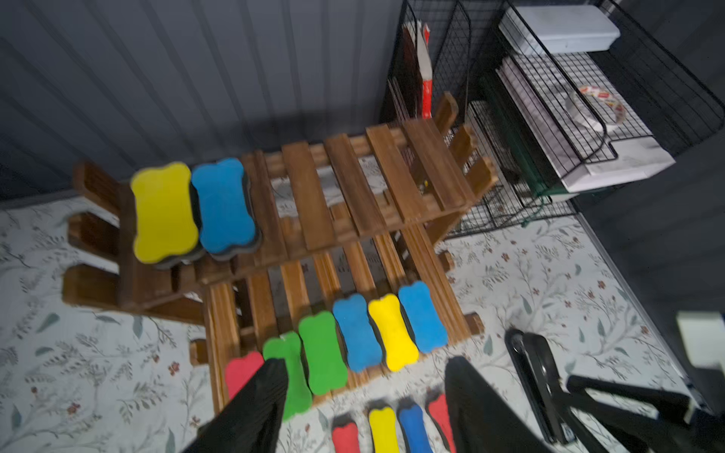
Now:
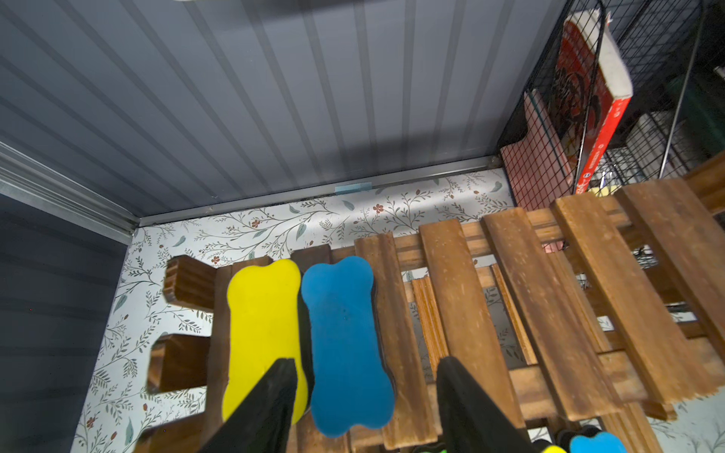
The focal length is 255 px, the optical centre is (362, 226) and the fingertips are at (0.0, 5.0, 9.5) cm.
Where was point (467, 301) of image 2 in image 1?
[309, 187]
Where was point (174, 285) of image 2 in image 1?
[83, 178]
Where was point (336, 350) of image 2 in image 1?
[218, 209]
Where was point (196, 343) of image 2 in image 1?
[106, 227]
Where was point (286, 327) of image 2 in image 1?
[181, 201]
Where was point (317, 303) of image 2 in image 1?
[203, 185]
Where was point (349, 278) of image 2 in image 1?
[226, 170]
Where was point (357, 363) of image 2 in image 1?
[232, 214]
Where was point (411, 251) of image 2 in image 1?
[277, 164]
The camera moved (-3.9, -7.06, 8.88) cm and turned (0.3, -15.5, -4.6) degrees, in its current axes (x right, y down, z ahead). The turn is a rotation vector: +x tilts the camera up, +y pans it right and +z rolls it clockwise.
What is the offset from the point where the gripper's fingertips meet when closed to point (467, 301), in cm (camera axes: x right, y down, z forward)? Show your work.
In image 1: (309, 187)
Lens distortion: small
Without the rotation = (309, 187) rotated by (-0.3, 15.5, 4.6) degrees = (382, 188)
Shift in y = 188 − 301 = -113 px
Pixels from centre = 188 − 226 = -38 px
Depth = (focal length × move down − pixels from centre × move ahead) / shift = (255 × (-7.06) − (-38) × 8.88) / (-113) = (-1800.3 − (-337.44)) / (-113) = -1462.86 / (-113) = 12.9 cm
Right of the camera ≈ 5.3 cm
Down from the camera ≈ 3.6 cm
Offset = (right, down, depth) − fingertips = (5.3, 3.6, 12.9) − (0.0, 5.0, 9.5) = (5.3, -1.4, 3.4) cm
Would the fingertips close on that exact spot? no
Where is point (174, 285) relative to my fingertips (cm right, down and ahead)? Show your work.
In image 1: (83, 178)
Lens distortion: small
Without the rotation = (83, 178) rotated by (-0.3, 15.5, 4.6) degrees = (206, 174)
Shift in y = 174 − 285 = -111 px
Pixels from centre = 174 − 226 = -52 px
Depth = (focal length × move down − pixels from centre × move ahead) / shift = (255 × (-7.06) − (-52) × 8.88) / (-111) = (-1800.3 − (-461.76)) / (-111) = -1338.54 / (-111) = 12.1 cm
Right of the camera = (x − centre x) × depth / focal length = (174 − 362) × 12.1 / 255 = -8.9 cm
Down from the camera = (y − centre y) × depth / focal length = (285 − 226) × 12.1 / 255 = 2.8 cm
Offset = (right, down, depth) − fingertips = (-8.9, 2.8, 12.1) − (0.0, 5.0, 9.5) = (-8.9, -2.2, 2.6) cm
Would the fingertips close on that exact spot? no
